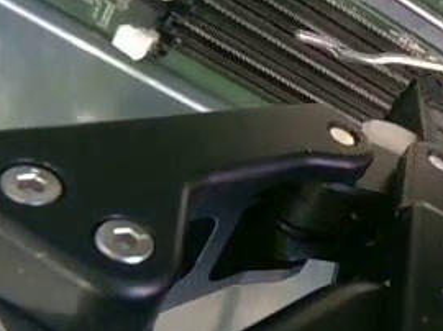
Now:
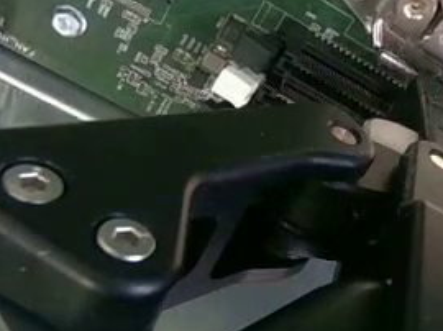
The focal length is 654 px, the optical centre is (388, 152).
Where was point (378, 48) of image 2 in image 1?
out of view
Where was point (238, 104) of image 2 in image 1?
out of view
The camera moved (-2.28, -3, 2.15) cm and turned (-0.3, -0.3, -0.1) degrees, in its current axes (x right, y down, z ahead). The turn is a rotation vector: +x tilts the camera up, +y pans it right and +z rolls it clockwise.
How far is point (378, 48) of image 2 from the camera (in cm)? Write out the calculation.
Same point in image 1: out of view, so can't triangulate
Estimated depth ≈ 15.1 cm
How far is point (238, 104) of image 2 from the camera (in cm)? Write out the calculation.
Same point in image 1: out of view, so can't triangulate
Estimated depth ≈ 14.4 cm
